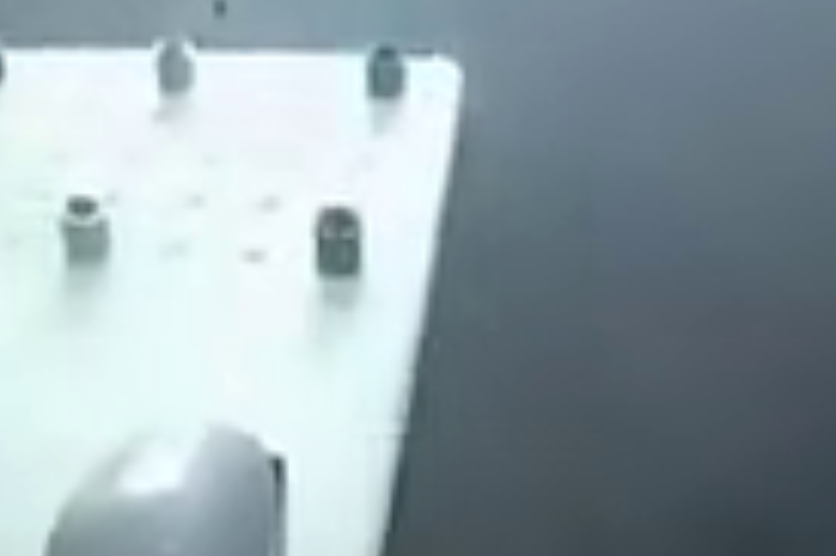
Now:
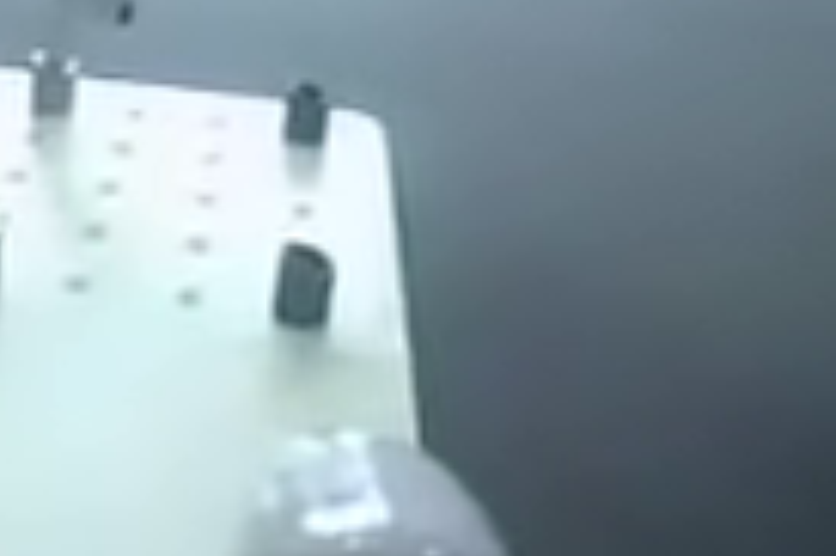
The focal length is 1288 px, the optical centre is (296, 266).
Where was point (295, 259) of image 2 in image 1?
[329, 221]
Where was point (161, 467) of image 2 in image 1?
[201, 403]
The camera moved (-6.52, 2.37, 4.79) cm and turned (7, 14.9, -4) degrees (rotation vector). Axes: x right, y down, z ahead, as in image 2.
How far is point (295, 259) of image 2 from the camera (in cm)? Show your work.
Same point in image 1: (329, 221)
Lens distortion: small
Corrected for the turn = (329, 221) rotated by (-7, -14.9, 4) degrees = (-15, 371)
Shift in x = -15 - 295 = -310 px
Pixels from centre = -15 - 296 = -311 px
Depth = (focal length * move right - pixels from centre * move ahead) / shift = (1288 * (-6.52) - (-311) * 4.79) / (-310) = (-8397.76 - (-1489.69)) / (-310) = -6908.07 / (-310) = 22.3 cm
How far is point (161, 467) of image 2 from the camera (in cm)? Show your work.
Same point in image 1: (201, 403)
Lens distortion: small
Corrected for the turn = (201, 403) rotated by (-7, -14.9, 4) degrees = (-173, 559)
Shift in x = -173 - 161 = -334 px
Pixels from centre = -173 - 296 = -469 px
Depth = (focal length * move right - pixels from centre * move ahead) / shift = (1288 * (-6.52) - (-469) * 4.79) / (-334) = (-8397.76 - (-2246.51)) / (-334) = -6151.25 / (-334) = 18.4 cm
